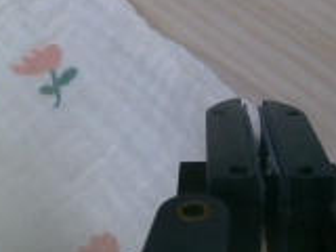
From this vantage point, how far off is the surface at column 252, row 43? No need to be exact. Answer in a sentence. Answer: The surface at column 252, row 43 sits 15 centimetres from the camera.
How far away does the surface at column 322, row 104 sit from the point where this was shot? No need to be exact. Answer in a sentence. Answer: The range from the camera to the surface at column 322, row 104 is 13 centimetres.
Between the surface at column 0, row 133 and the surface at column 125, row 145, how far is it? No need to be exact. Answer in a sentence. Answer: The vector from the surface at column 125, row 145 to the surface at column 0, row 133 has a length of 4 centimetres.
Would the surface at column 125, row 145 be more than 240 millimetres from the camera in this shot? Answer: Nope
